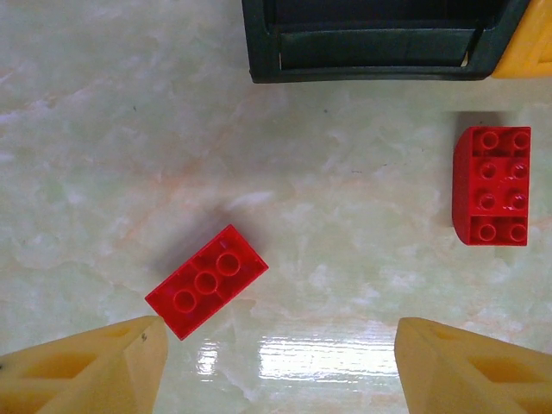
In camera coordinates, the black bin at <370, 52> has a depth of 162 mm.
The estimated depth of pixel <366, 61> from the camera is 165 mm.
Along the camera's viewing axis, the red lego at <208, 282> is 187 mm out.
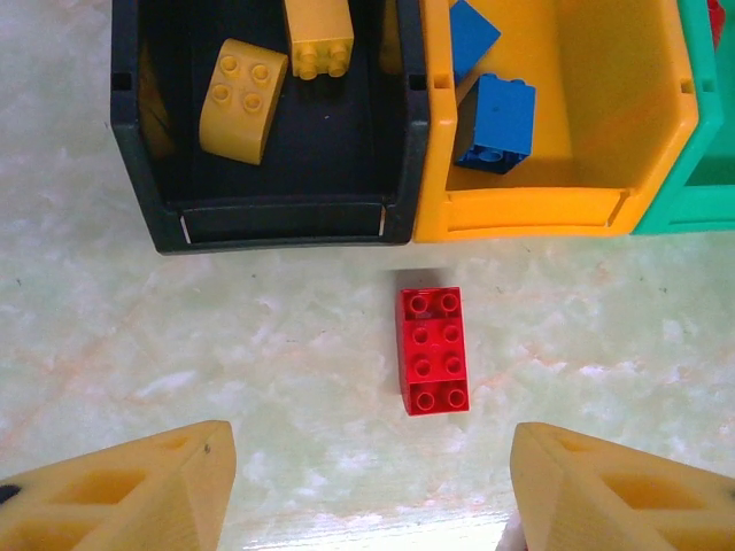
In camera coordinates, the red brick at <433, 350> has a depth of 228 mm.
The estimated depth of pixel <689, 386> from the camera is 268 mm.
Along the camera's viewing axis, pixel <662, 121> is 204 mm out.
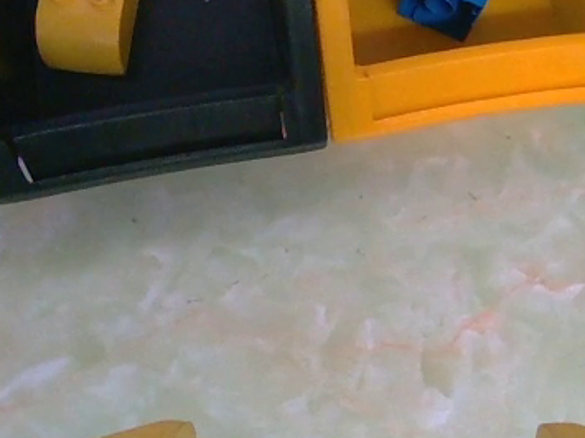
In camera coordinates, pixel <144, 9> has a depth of 276 mm.
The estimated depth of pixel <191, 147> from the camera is 234 mm.
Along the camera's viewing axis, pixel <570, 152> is 265 mm out.
